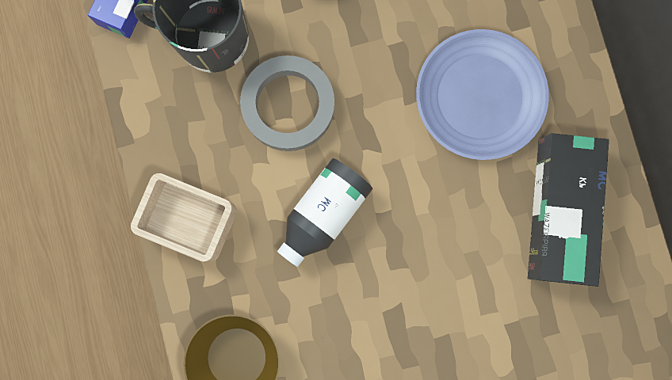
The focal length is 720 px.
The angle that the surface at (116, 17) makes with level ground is 0°.
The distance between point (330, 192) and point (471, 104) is 21.5 centimeters.
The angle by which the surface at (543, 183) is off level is 90°.
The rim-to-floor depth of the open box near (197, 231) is 4.1 centimeters.
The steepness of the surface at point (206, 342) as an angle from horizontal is 64°.
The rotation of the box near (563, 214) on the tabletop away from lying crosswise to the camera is 84°.
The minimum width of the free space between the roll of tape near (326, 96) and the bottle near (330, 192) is 3.2 centimeters.
